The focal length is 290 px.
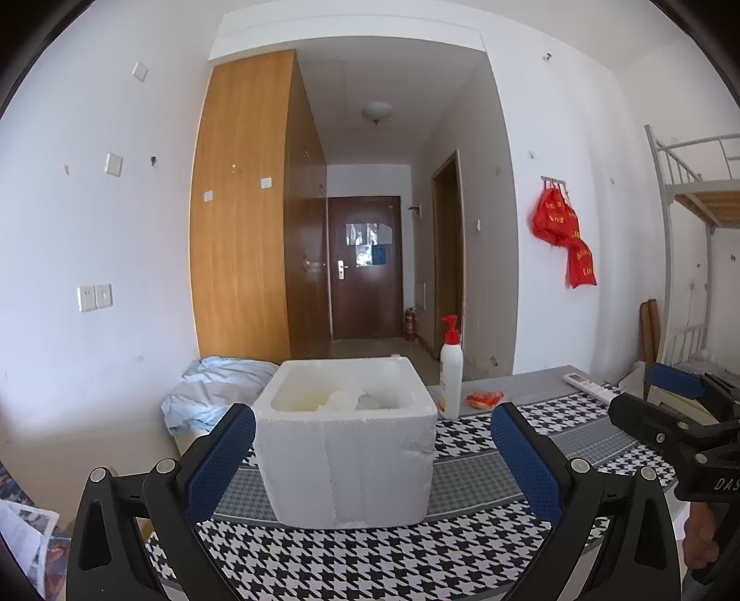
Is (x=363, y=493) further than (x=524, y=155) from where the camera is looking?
No

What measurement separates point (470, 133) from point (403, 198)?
7.014 feet

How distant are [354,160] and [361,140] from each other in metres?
0.661

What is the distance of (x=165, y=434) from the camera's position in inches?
40.58

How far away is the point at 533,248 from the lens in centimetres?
138.9

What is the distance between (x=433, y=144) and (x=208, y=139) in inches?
90.74

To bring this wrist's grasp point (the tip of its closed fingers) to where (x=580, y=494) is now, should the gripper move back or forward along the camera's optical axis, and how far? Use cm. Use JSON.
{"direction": "back", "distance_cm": 8.1}

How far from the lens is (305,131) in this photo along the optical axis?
74.27 inches

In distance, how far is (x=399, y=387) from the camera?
0.347 m

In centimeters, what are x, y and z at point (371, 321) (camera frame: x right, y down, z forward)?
(-1.6, 0.5, 409.0)

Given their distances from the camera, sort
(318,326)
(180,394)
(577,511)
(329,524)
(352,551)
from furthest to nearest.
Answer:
(318,326)
(180,394)
(329,524)
(352,551)
(577,511)

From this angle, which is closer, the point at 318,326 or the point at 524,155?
the point at 524,155

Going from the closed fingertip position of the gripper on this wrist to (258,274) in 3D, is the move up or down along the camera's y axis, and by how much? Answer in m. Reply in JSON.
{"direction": "up", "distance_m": 0.289}

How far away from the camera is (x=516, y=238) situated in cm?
139.8

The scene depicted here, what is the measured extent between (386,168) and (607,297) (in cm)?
336.6

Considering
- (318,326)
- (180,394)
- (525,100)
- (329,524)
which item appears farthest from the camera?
(318,326)

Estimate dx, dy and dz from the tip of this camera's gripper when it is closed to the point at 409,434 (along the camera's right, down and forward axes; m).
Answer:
(0.034, 0.069, 0.114)

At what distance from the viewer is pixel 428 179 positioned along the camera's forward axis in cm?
295.6

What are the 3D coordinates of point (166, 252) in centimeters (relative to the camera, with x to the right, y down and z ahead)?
(-104.0, -35.0, 113.6)

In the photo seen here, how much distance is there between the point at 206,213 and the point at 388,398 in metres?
1.535

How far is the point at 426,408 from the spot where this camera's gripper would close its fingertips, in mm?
139

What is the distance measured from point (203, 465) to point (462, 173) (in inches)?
96.31

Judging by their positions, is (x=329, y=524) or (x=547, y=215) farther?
(x=547, y=215)

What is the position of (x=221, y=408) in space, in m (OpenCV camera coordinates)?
(-0.632, 0.365, 1.034)

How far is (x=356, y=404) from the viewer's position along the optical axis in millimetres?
371

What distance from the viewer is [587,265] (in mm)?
1332

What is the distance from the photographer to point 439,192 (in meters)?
2.732
